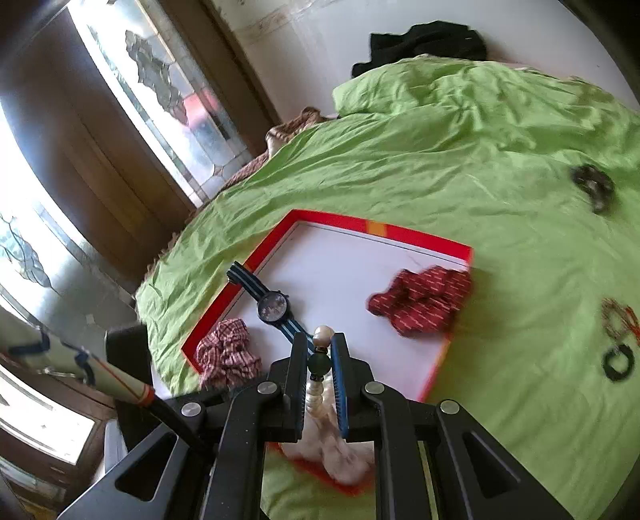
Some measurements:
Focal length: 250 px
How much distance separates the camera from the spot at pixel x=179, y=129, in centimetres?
75.2 centimetres
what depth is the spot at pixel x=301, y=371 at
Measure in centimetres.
8.6 centimetres
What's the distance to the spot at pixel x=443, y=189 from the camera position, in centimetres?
33.3 centimetres
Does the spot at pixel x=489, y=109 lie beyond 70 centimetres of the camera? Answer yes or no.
no
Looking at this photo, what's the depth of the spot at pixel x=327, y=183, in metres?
0.434 metres
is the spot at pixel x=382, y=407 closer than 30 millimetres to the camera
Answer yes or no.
no
